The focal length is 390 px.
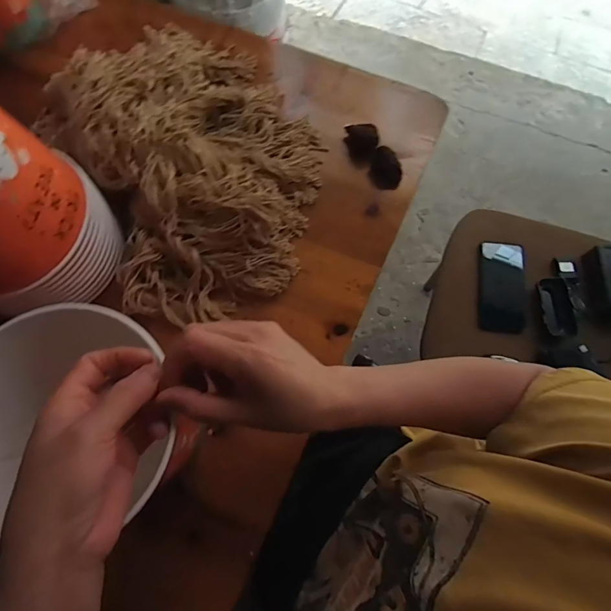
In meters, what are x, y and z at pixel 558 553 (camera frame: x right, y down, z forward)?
(0.130, 0.128, 0.201)

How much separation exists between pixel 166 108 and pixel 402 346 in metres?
0.86

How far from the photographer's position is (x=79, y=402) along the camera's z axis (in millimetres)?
235

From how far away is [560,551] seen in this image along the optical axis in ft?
0.66

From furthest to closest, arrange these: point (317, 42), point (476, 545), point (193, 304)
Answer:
point (317, 42), point (193, 304), point (476, 545)

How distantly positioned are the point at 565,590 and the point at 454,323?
54.6cm

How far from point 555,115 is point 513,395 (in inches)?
51.64

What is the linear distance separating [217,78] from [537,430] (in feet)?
1.72

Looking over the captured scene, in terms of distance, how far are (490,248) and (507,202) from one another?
2.074 feet

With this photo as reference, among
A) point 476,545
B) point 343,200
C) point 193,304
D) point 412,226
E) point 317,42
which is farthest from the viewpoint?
point 317,42

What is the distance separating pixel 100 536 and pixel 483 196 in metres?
1.32

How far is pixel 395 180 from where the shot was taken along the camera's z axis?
0.46 m

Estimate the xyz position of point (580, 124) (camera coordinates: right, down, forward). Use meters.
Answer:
(0.877, -0.576, 1.245)

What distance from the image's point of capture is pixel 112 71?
0.44 metres

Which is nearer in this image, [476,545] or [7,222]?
[476,545]

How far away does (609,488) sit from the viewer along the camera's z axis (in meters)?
0.21

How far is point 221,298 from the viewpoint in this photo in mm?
418

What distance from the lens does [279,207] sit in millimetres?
407

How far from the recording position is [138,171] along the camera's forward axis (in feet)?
1.31

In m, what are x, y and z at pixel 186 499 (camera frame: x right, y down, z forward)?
(-0.108, 0.177, 0.357)

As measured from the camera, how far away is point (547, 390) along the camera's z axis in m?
0.31

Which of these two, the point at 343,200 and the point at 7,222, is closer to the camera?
the point at 7,222

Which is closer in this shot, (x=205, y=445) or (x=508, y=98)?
(x=205, y=445)
